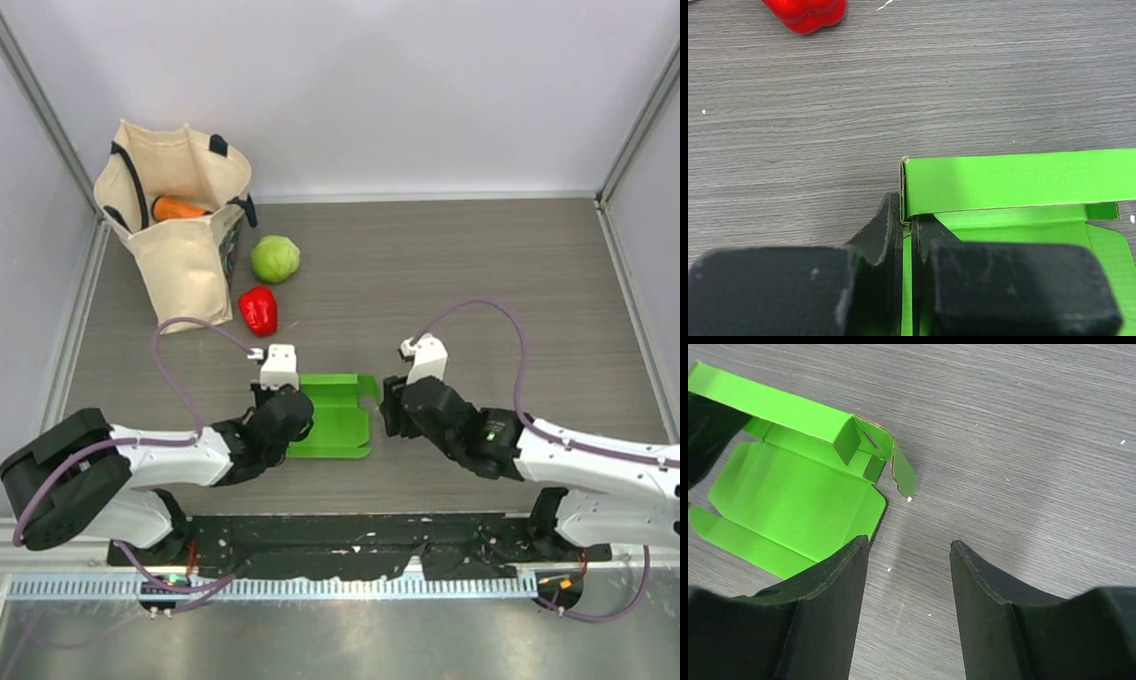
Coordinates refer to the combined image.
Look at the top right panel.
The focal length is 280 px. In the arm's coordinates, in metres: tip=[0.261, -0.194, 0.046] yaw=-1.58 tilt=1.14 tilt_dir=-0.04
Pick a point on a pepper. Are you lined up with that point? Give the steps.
Pepper: at (805, 13)
Going straight down, the gripper lands at: (906, 203)
Error right in the image ≈ -0.065 m
Error up in the image ≈ 0.124 m
Image right, in the arm's axes = (cos(yaw), sin(yaw)) = (cos(-1.58), sin(-1.58)) = (-0.009, -1.000)
Image up, in the arm's axes = (-sin(yaw), cos(yaw)) = (1.000, -0.009)
Move = error right · image right + error up · image up = -0.065 · (-0.009, -1.000) + 0.124 · (1.000, -0.009) = (0.125, 0.064) m
Target = tip + move = (0.261, -0.194) + (0.125, 0.064) = (0.386, -0.130) m
Length of the move = √(0.125² + 0.064²) = 0.140 m
Lined up (within 0.02 m)? 0.140 ≥ 0.02, so no
